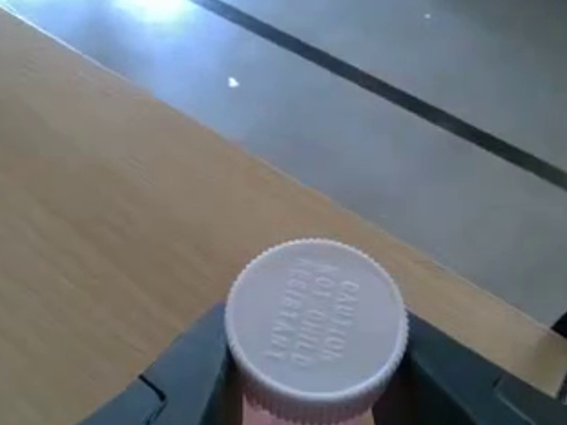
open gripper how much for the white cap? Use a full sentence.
The physical width of the white cap comes out to 2.6 centimeters.

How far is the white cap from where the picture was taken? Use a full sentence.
The white cap has a depth from the camera of 8.5 centimeters.

